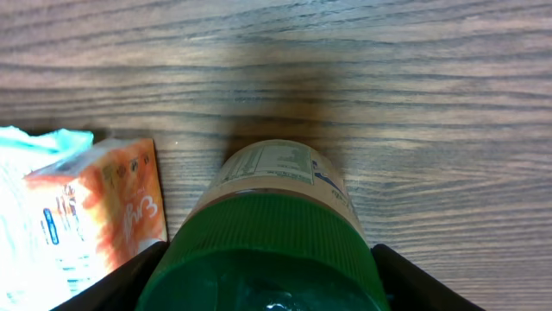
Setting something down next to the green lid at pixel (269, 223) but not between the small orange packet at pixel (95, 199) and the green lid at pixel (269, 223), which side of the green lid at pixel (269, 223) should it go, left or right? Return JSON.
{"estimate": "right"}

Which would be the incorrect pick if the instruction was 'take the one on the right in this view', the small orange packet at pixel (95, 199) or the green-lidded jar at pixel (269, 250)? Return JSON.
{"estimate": "the small orange packet"}

